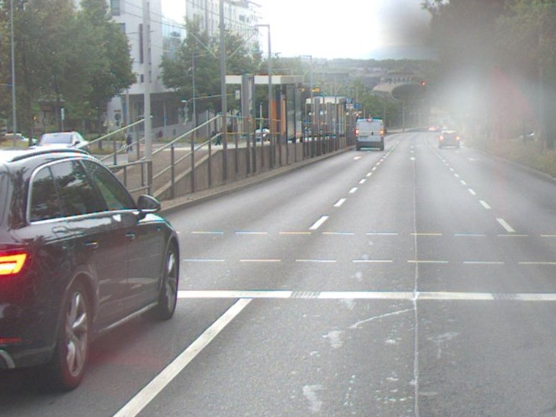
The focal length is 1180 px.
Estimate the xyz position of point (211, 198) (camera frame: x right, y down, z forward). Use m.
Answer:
(-1.51, -0.21, 27.54)

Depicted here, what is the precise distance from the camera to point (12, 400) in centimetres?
670

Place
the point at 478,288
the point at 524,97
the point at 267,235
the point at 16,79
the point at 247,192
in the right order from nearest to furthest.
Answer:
the point at 478,288
the point at 267,235
the point at 247,192
the point at 524,97
the point at 16,79

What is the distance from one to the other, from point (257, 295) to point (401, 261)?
3.43 m

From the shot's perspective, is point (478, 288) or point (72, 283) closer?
point (72, 283)

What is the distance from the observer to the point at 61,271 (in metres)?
6.66

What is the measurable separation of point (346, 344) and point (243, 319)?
135 cm

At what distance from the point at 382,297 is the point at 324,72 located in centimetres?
5929

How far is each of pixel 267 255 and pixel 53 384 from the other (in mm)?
8781

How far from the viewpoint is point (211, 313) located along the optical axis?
416 inches

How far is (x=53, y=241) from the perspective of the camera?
7148 millimetres

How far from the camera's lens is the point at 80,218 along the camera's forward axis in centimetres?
774

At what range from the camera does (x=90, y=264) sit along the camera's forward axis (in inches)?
293

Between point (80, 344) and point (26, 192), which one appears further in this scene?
point (80, 344)

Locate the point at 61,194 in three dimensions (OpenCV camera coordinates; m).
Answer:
(-1.36, -0.09, 7.71)

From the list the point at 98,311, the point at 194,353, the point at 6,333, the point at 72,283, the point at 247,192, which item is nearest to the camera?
the point at 6,333

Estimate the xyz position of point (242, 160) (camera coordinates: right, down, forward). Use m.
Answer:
(-1.07, -1.40, 37.00)

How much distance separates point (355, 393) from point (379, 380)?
54 cm

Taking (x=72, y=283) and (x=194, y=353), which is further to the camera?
(x=194, y=353)

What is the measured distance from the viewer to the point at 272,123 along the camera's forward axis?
47.9m

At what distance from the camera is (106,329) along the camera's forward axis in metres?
8.11

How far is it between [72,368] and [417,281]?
19.9 ft

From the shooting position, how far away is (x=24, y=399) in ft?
23.0
